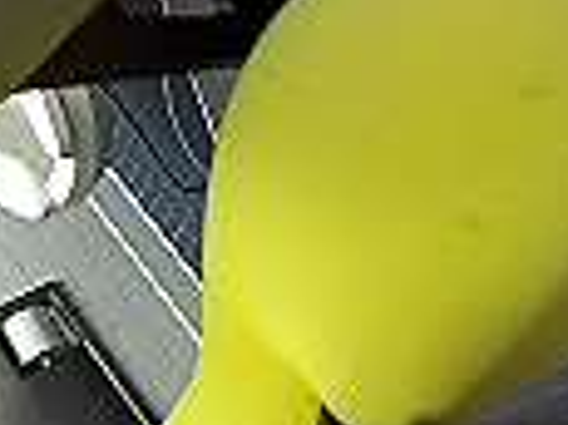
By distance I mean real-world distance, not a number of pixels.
How far is it from point (96,294) over to point (150,111)?
=> ~443 mm
Under 640 mm from the camera, point (32,323)? (yes/no)
=> no
What's the camera depth reading for point (150,111)?
=> ~1032 mm
Give the depth of point (32,66) relative to the camera.
=> ~109 mm
For this image, determine the depth of point (170,333).
=> ~1025 mm
From this vantage point, how far off is point (96,294)?
=> ~979 mm
Checking: how far is point (150,239) from my camera right now?
=> ~1149 mm
Estimate the camera's range to point (12,412).
=> ~746 mm
